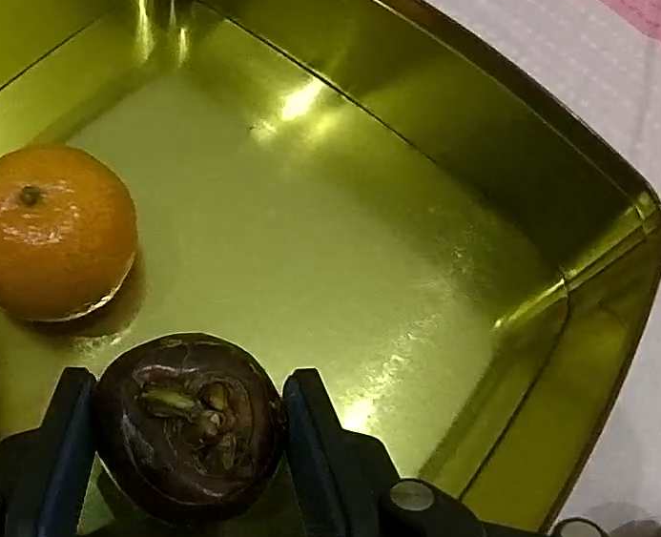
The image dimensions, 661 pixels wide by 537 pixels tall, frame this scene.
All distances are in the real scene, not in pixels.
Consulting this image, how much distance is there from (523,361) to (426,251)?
0.133 feet

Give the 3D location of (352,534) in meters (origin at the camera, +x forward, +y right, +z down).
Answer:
(0.075, 0.004, 0.036)

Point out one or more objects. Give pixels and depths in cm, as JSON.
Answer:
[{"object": "gold metal tray", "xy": [612, 198], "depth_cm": 13.4}, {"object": "orange", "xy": [47, 232], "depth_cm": 10.9}]

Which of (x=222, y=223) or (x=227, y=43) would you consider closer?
(x=222, y=223)

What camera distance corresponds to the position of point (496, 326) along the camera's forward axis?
0.514 ft

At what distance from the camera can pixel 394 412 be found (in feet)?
0.466

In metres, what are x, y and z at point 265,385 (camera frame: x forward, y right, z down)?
(0.114, -0.012, 0.023)

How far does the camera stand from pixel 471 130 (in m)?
0.152

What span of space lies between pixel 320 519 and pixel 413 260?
0.087 meters

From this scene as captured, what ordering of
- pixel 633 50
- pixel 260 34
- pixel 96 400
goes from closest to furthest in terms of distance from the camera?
pixel 96 400, pixel 260 34, pixel 633 50

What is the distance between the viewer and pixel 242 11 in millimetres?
169

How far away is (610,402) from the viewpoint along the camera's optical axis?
102 mm

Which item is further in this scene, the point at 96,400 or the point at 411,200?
the point at 411,200

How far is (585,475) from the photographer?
14.7 centimetres

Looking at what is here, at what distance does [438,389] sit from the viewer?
0.147m

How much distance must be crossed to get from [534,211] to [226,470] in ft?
0.350

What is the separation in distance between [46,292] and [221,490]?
5.5 centimetres

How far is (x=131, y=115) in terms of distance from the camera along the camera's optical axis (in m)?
0.158
